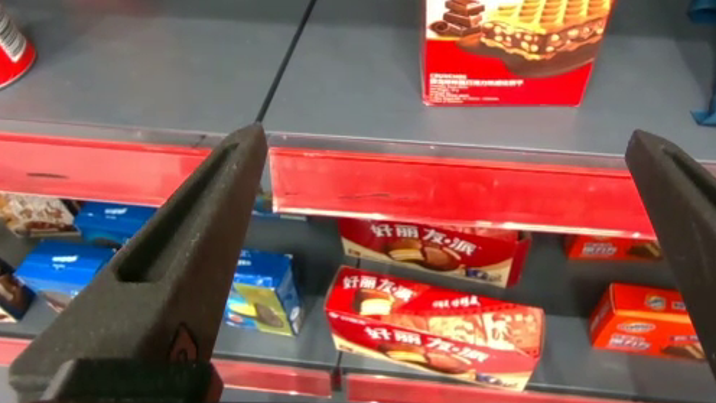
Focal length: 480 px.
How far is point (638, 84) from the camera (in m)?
0.320
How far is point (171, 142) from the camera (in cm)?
29.5
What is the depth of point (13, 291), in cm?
61.8
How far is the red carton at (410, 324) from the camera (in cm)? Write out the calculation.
Real span ≈ 23.9 cm
Edge pixels: (326, 306), (541, 353)
Apparent span = sqrt((541 - 326)^2 + (353 - 306)^2) = 220 px
Distance = focal length * real span / apparent span = 480 * 23.9 / 220 = 52.1 cm
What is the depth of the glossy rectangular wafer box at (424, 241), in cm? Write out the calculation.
Real span ≈ 25.4 cm
Edge pixels: (337, 224), (523, 261)
Apparent span = sqrt((523 - 337)^2 + (261 - 224)^2) = 190 px
Distance = focal length * real span / apparent span = 480 * 25.4 / 190 = 64.2 cm
